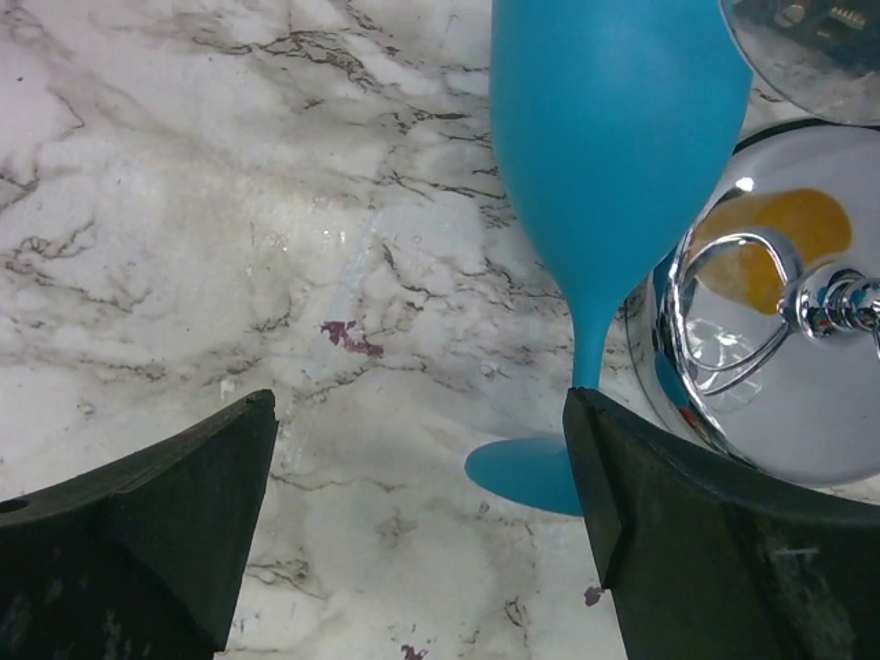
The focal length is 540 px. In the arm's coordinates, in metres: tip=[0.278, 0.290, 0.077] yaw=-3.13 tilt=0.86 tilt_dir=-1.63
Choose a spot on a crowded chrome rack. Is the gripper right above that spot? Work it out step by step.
Crowded chrome rack: at (811, 413)
Where the gripper would land: (418, 381)
Error right in the image ≈ 0.153 m
Error up in the image ≈ -0.016 m
Image right, in the arm's axes = (cos(yaw), sin(yaw)) = (cos(-3.13), sin(-3.13)) = (-1.000, -0.012)
Image up, in the arm's axes = (-sin(yaw), cos(yaw)) = (0.012, -1.000)
Move = error right × image right + error up × image up = 0.153 × (-1.000, -0.012) + (-0.016) × (0.012, -1.000) = (-0.153, 0.014) m
New position = tip + move = (0.278, 0.290) + (-0.153, 0.014) = (0.125, 0.304) m
Length of the move = √((-0.153)² + 0.014²) = 0.154 m
Lined up (within 0.02 m)? 0.154 ≥ 0.02, so no
